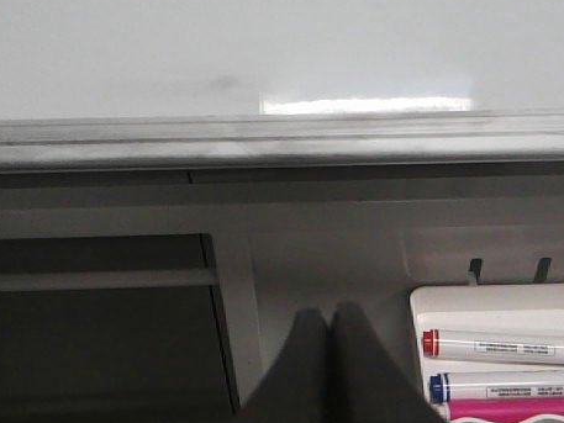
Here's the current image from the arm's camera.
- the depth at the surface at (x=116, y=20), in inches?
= 10.0
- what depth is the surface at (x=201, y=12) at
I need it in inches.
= 9.9
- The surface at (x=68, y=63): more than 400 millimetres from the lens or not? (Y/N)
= N.
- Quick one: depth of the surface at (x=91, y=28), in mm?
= 255
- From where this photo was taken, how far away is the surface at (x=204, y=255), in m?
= 0.345
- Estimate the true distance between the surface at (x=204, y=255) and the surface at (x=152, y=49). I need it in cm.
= 12.9
